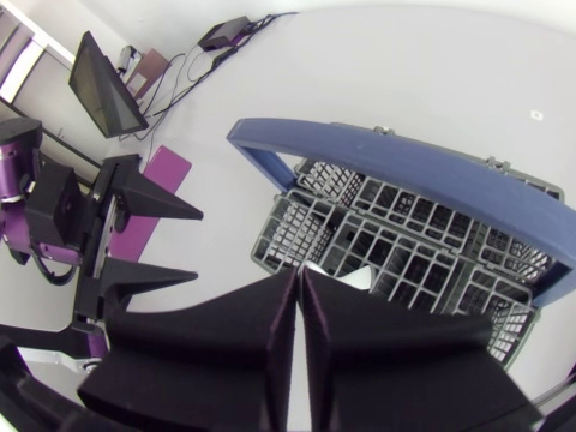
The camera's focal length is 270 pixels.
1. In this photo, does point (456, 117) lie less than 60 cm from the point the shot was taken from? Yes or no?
yes
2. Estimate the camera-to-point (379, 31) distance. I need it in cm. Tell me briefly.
From where the picture was taken, point (379, 31) is about 44.7 cm away.
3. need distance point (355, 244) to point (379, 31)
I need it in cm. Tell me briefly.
Point (379, 31) lies at a distance from point (355, 244) of about 49.7 cm.
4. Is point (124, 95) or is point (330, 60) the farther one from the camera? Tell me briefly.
Of point (124, 95) and point (330, 60), the more remote from the camera is point (124, 95).
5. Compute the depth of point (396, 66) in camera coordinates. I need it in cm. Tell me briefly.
From the viewpoint of this photo, point (396, 66) is 38.8 cm away.
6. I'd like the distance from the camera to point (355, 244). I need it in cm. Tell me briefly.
Measured from the camera, point (355, 244) is 18.6 cm away.
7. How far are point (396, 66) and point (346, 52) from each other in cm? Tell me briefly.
Point (396, 66) and point (346, 52) sit about 13.1 cm from each other.
